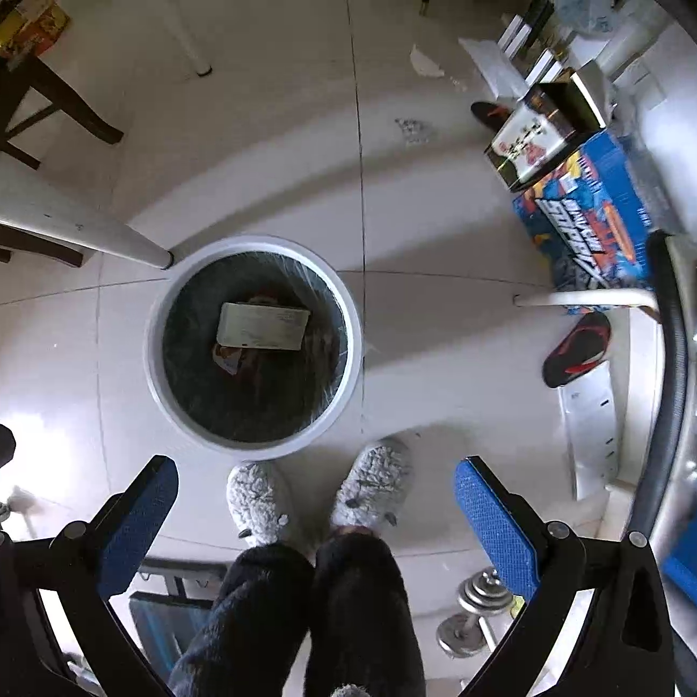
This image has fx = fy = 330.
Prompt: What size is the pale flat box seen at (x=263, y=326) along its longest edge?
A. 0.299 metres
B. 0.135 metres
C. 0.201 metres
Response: B

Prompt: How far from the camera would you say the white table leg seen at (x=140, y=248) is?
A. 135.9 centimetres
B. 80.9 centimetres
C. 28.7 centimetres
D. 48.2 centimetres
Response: D

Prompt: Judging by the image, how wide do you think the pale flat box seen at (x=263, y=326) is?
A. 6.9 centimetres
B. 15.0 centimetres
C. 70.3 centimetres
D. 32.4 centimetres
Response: A

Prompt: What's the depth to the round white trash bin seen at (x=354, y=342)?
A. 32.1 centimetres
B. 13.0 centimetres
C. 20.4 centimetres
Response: A

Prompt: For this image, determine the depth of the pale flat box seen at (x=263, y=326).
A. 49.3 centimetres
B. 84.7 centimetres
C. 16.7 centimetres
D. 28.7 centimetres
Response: A

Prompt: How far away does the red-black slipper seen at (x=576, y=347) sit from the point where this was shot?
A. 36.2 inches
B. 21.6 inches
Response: B

